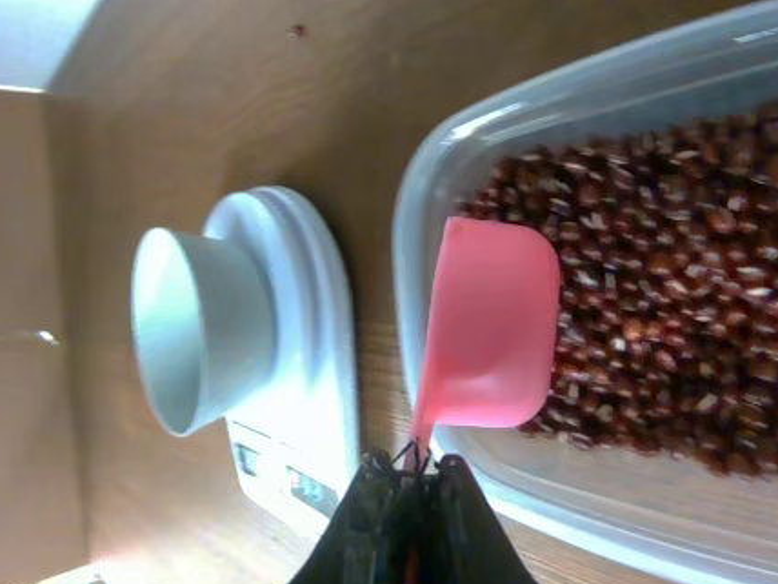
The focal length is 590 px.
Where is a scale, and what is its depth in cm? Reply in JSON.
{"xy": [291, 422], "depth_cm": 36.3}
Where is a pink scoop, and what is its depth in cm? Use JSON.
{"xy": [497, 273], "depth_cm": 11.7}
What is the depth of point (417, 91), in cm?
29.3
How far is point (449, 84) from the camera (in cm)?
27.6
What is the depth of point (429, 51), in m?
0.285
